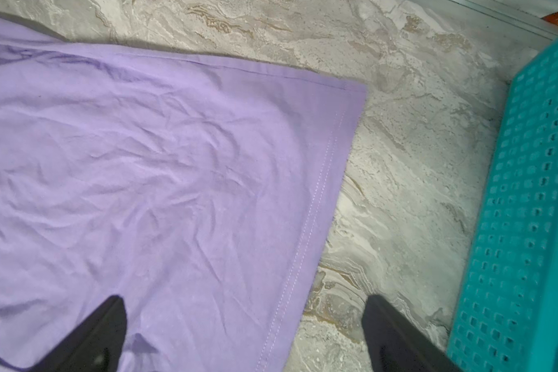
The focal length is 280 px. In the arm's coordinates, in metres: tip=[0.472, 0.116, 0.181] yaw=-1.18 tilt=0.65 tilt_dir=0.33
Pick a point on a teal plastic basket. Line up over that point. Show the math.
Teal plastic basket: at (553, 337)
Spot straight below the gripper: (242, 247)
Offset right in the image ≈ 0.174 m
Offset up in the image ≈ -0.033 m
Image right, in the arm's axes = (cos(yaw), sin(yaw)) = (cos(-1.18), sin(-1.18)) = (0.381, -0.925)
Image up, in the arm's axes = (-sin(yaw), cos(yaw)) = (0.925, 0.381)
Move = offset right × image right + offset up × image up = 0.174 × (0.381, -0.925) + (-0.033) × (0.925, 0.381) = (0.036, -0.174) m
New position = tip + move = (0.472, 0.116) + (0.036, -0.174) = (0.508, -0.058) m
Distance to move = √(0.036² + (-0.174)²) = 0.178 m
Lined up already (within 0.02 m)? 0.178 ≥ 0.02, so no
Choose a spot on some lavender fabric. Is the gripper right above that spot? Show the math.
Lavender fabric: at (86, 172)
Spot straight below the gripper: (242, 247)
Offset right in the image ≈ -0.151 m
Offset up in the image ≈ 0.063 m
Image right, in the arm's axes = (cos(yaw), sin(yaw)) = (cos(-1.18), sin(-1.18)) = (0.381, -0.925)
Image up, in the arm's axes = (-sin(yaw), cos(yaw)) = (0.925, 0.381)
Move = offset right × image right + offset up × image up = -0.151 × (0.381, -0.925) + 0.063 × (0.925, 0.381) = (0.001, 0.164) m
New position = tip + move = (0.472, 0.116) + (0.001, 0.164) = (0.473, 0.280) m
Distance to move = √(0.001² + 0.164²) = 0.164 m
Lined up (within 0.02 m)? 0.164 ≥ 0.02, so no
